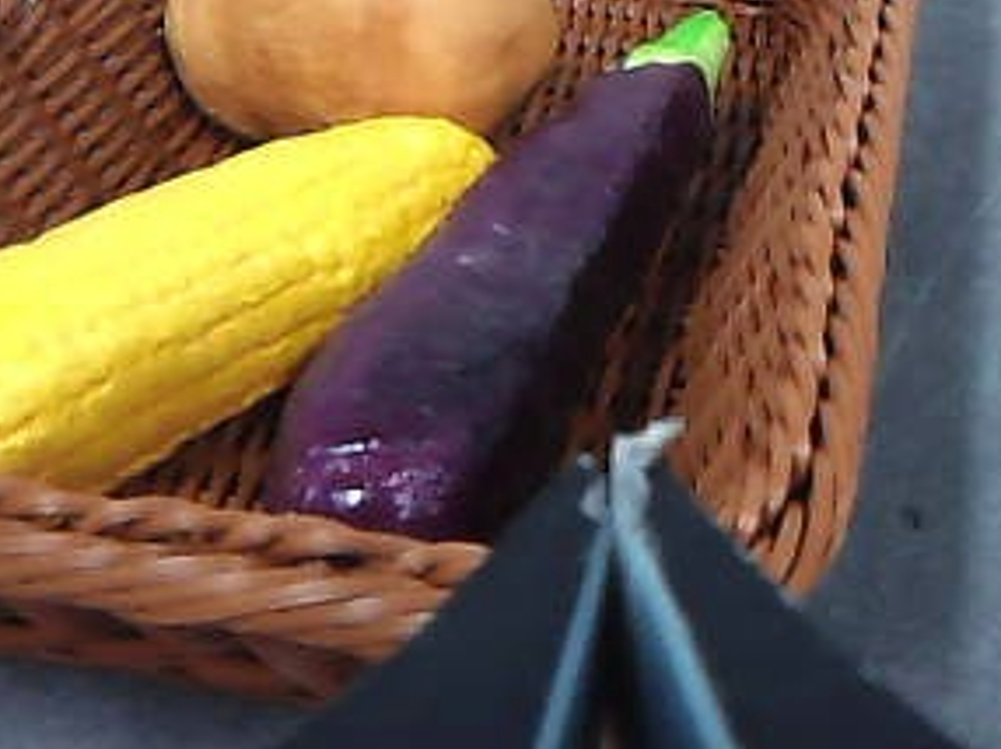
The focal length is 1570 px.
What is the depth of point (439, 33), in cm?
31.8
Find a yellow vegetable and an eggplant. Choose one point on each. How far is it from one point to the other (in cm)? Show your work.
Yellow vegetable: at (71, 351), depth ~ 24.9 cm
Eggplant: at (432, 411), depth ~ 23.5 cm
Difference across the image ~ 5.9 cm
Depth difference = 24.9 - 23.5 = 1.4 cm
Distance = sqrt(difference across the image**2 + depth difference**2) = sqrt(5.9**2 + 1.4**2) = 6.1 cm
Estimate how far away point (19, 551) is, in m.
0.196
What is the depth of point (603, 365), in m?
0.308
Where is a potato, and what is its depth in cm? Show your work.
Location: (330, 8)
Opposite edges: (165, 16), (550, 9)
Size in pixels = sqrt((550 - 165)**2 + (16 - 9)**2) = 385 px
True size ~ 8.5 cm
Depth = focal length * true size / size in pixels = 1570 * 8.5 / 385 = 34.7 cm
